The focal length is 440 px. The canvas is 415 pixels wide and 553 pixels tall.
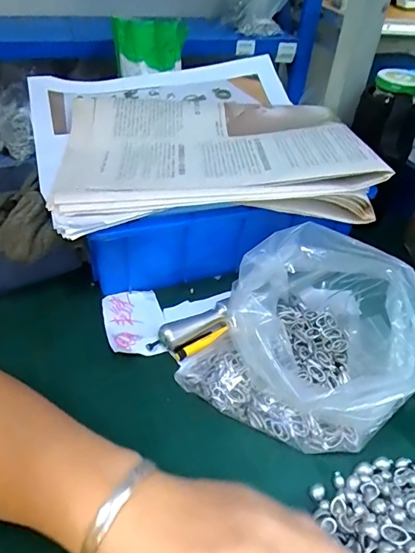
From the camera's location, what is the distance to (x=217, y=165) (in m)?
0.396

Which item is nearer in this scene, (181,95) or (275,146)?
(275,146)

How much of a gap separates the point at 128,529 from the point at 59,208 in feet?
0.793

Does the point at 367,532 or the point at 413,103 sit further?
the point at 413,103

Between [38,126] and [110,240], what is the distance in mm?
164

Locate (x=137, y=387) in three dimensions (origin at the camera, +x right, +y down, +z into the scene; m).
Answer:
(-0.062, 0.098, 0.388)

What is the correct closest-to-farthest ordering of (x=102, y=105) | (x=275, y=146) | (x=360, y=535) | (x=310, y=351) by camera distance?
(x=360, y=535)
(x=310, y=351)
(x=275, y=146)
(x=102, y=105)

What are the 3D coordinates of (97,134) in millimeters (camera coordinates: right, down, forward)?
(-109, -141, 437)

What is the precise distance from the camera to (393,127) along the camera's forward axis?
42.6 centimetres

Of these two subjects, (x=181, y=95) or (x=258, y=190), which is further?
(x=181, y=95)

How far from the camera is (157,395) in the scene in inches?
15.06

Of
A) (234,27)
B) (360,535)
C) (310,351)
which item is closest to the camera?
(360,535)

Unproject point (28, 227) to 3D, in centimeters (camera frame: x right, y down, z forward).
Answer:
(-15.3, -4.2, 37.6)

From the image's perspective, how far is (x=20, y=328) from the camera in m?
0.401

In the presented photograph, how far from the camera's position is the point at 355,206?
15.01 inches

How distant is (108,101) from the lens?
1.574 ft

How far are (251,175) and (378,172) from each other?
0.341ft

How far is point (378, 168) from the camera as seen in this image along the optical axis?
0.359 metres

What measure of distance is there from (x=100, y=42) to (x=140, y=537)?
1.943m

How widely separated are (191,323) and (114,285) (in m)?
0.085

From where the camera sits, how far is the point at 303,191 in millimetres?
366

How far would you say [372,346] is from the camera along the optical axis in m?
0.337

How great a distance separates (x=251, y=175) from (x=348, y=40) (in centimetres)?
20.7
